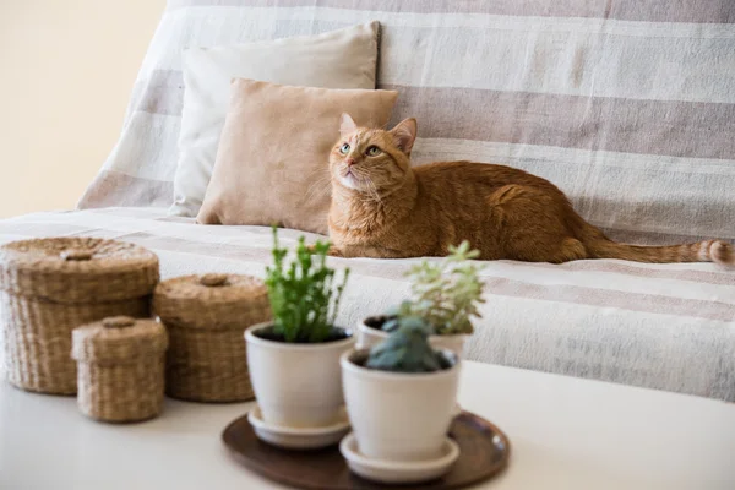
The camera sees the small woven basket at (210, 333) at a depth of 131 centimeters.
Pixel (461, 21) has a depth from the camera of 235 centimeters.
Of the woven basket lid at (212, 301) and the white ceramic saucer at (397, 467), the camera is farther from the woven basket lid.
Subtracting the depth of the white ceramic pot at (399, 408) from that of the white pillow at (262, 66) gives 128 centimeters.
The distance from the camera to pixel (156, 156) is 261 centimeters.
